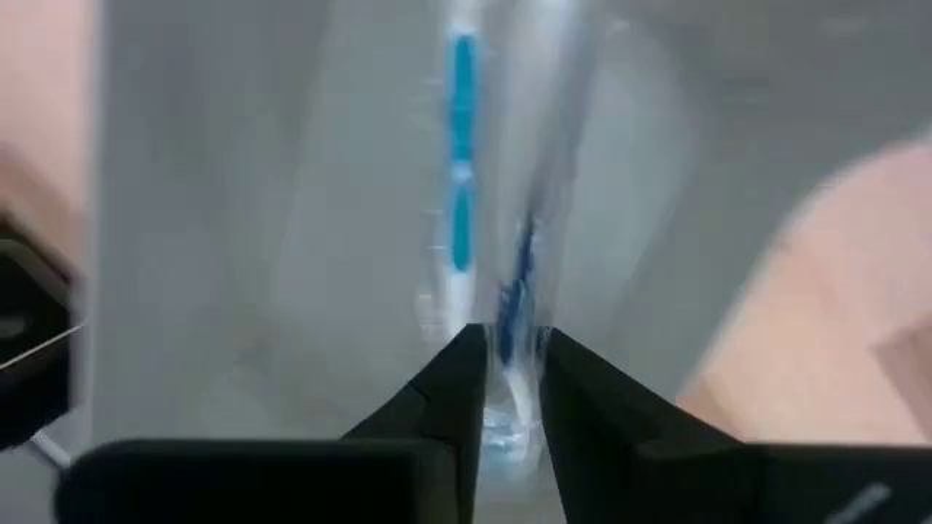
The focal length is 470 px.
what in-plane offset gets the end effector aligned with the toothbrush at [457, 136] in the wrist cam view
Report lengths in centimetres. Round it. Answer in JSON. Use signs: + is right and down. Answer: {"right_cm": -1, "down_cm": -4}
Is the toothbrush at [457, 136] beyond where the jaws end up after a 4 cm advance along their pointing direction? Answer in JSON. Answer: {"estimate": true}
